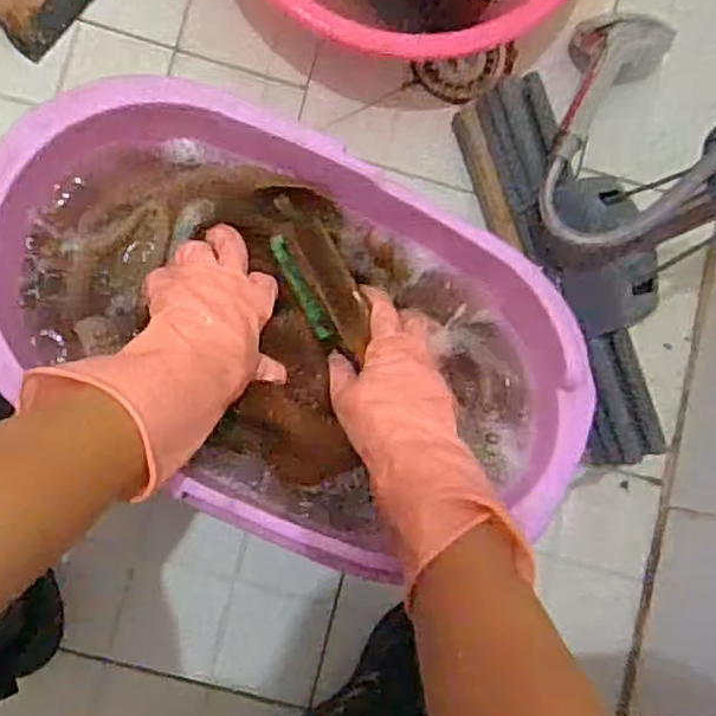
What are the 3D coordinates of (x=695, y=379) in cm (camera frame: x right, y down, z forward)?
(35.5, 2.2, 86.1)

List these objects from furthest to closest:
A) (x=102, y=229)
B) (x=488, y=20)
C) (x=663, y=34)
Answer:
(x=663, y=34) → (x=488, y=20) → (x=102, y=229)

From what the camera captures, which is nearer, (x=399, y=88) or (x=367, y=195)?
(x=367, y=195)

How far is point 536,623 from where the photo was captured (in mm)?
412

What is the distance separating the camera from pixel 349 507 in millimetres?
563

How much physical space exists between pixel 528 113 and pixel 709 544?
1.440 ft

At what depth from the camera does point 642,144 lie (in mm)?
922

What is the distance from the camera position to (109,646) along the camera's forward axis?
28.29 inches

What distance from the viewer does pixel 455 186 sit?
846 mm

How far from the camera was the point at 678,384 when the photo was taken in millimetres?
866

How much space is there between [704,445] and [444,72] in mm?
481

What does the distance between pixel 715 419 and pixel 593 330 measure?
155 millimetres

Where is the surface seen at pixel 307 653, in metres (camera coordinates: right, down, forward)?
(-0.055, 0.293, 0.748)

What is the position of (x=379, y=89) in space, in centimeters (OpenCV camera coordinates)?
(1.9, -30.0, 84.2)

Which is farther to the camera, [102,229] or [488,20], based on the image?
[488,20]

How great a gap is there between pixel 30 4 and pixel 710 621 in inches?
34.98

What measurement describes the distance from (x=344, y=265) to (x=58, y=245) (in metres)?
0.22

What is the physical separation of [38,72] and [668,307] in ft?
2.41

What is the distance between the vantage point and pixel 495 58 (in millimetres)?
886

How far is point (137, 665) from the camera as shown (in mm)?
723

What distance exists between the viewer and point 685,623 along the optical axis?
0.73 m

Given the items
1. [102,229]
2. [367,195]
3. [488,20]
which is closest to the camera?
[102,229]
